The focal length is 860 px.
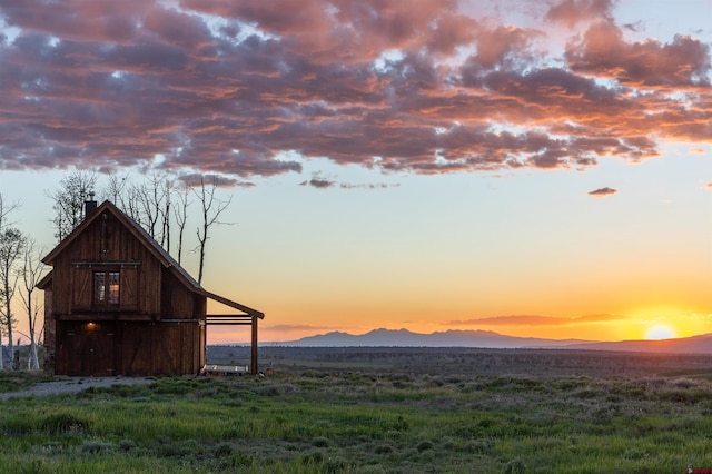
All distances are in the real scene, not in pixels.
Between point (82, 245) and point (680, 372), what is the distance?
48.1 meters

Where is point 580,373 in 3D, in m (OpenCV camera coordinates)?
(19.62, 11.93, 75.19)

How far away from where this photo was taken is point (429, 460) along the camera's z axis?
16.9 meters

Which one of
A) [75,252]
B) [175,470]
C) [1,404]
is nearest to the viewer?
[175,470]

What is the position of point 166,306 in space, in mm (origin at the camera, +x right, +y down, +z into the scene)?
(-9287, 3404, 42062)

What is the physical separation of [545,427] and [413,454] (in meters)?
5.24

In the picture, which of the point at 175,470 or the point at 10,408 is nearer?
the point at 175,470

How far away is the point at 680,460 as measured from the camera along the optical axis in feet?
50.5

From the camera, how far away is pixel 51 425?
1967cm

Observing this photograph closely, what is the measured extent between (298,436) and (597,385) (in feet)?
63.7

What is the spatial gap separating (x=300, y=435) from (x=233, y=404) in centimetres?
765

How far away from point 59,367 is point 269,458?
2854cm

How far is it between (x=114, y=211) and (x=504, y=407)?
22.7m

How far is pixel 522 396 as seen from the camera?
3109 cm

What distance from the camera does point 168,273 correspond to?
42.2m

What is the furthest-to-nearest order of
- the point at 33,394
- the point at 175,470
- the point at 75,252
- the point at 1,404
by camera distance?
the point at 75,252 > the point at 33,394 > the point at 1,404 > the point at 175,470

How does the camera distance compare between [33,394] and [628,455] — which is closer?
[628,455]

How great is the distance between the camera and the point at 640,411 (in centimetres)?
2486

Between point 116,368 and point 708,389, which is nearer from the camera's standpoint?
point 708,389

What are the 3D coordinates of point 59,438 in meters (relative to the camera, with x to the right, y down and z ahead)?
(-6.36, 4.33, 18.44)

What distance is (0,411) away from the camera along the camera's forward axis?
73.4ft

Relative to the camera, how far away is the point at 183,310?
138ft

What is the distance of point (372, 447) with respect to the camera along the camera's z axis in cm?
1841
